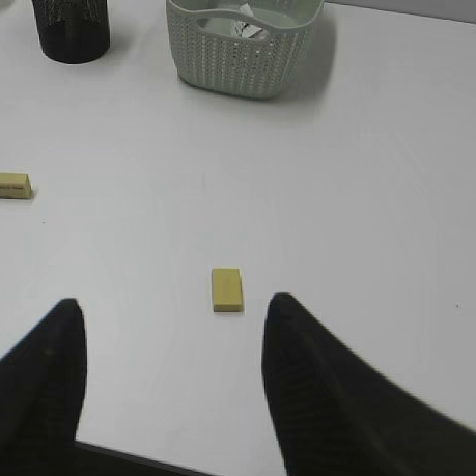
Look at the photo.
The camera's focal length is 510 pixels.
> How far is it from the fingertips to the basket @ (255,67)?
41.6 cm
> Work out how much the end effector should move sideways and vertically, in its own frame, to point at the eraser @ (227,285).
4.0 cm right, 11.9 cm down
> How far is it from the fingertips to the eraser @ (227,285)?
25.6 cm
